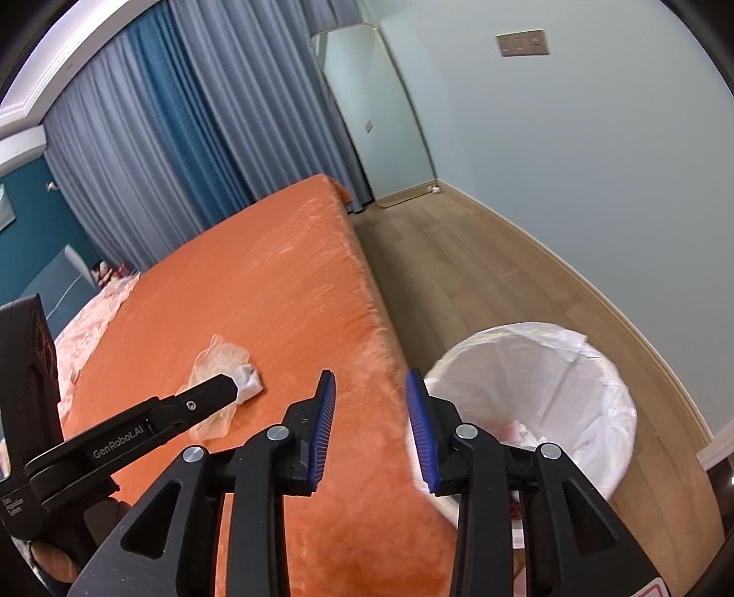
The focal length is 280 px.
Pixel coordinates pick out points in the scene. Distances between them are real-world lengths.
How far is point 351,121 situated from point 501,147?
111.0cm

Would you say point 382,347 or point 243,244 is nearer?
point 382,347

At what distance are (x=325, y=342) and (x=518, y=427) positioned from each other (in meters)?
0.362

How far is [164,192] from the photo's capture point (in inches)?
62.35

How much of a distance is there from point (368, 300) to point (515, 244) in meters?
1.038

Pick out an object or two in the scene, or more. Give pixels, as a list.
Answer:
- wall switch plate (523,44)
- leaning mirror (376,115)

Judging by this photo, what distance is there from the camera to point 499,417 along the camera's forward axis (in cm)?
40.8

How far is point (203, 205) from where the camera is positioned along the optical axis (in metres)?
1.719

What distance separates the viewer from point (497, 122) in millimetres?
948

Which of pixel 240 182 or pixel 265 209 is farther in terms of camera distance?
pixel 240 182

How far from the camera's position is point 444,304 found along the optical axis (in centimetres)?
111.6

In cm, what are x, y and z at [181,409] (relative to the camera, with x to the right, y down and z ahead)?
(-9.0, 4.8, 10.8)

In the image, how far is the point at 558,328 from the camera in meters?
0.295

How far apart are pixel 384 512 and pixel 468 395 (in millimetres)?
194

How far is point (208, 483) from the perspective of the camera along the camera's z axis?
6.2 centimetres

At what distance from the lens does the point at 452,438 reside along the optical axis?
0.258 ft

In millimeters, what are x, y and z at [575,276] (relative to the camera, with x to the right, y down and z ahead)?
(807, -125, 896)

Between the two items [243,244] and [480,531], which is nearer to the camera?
[480,531]
